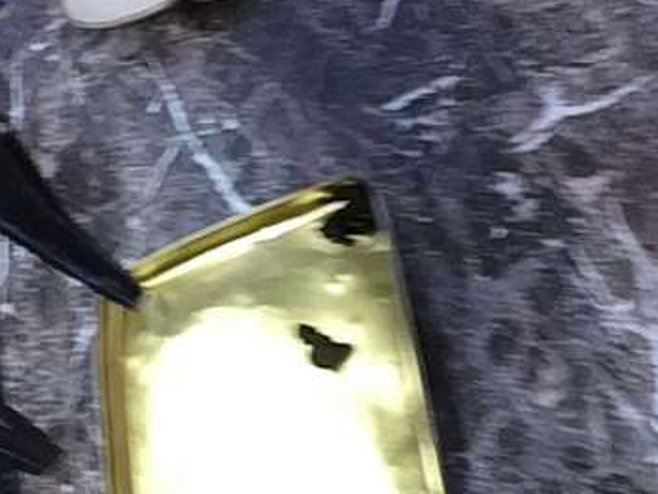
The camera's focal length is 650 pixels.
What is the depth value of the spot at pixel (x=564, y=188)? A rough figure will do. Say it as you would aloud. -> twenty-seven centimetres
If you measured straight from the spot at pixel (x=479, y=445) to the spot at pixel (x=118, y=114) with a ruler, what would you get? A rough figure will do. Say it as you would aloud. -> thirty-two centimetres
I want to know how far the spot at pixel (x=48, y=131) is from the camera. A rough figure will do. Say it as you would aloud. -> forty-six centimetres
